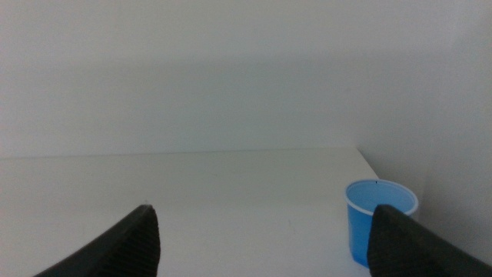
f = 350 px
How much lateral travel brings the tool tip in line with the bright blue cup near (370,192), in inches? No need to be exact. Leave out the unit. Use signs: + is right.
5

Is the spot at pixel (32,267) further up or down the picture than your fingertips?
down

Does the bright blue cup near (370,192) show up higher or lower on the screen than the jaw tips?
higher

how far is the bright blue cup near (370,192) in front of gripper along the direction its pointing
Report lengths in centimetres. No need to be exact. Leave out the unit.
24

